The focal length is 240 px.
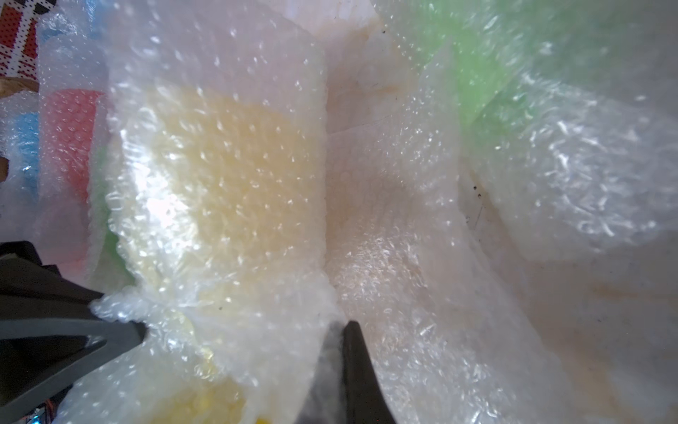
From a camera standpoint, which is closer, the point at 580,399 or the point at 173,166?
the point at 173,166

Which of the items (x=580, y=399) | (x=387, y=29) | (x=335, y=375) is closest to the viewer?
(x=335, y=375)

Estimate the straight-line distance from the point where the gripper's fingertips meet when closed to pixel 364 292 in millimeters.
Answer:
79

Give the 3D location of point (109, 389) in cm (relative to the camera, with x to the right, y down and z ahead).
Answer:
(-12.9, 9.4, 13.2)

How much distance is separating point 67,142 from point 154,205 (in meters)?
0.265

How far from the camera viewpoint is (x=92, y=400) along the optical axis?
0.431 ft

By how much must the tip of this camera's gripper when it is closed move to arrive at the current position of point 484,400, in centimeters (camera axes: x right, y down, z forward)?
(8.3, 5.4, 4.3)

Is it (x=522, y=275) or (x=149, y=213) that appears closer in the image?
(x=149, y=213)

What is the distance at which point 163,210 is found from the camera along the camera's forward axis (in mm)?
84

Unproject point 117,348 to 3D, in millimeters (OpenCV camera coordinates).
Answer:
(-119, 69, 126)

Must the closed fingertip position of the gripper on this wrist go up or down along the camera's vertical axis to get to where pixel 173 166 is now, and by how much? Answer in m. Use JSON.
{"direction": "up", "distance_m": 0.064}

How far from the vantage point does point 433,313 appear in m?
0.153

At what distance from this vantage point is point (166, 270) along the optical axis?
0.096 meters

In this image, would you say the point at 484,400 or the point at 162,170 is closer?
the point at 162,170

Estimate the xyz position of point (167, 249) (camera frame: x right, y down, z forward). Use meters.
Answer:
(-0.066, 0.015, 0.091)

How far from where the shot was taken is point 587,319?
12.5 centimetres

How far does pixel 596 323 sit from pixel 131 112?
22.1 cm

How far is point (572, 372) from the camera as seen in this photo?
125 mm

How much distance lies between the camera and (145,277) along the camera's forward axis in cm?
10.2

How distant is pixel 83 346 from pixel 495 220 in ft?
0.766

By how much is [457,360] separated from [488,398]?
0.075 feet

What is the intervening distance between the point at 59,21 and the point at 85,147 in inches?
8.63

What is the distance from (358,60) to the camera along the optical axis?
0.202 metres

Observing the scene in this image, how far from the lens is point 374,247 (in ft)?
0.567

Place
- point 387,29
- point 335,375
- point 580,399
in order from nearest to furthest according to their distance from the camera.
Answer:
point 335,375 < point 580,399 < point 387,29

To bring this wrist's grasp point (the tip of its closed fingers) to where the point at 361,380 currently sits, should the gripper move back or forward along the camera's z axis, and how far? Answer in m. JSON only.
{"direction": "back", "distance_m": 0.029}
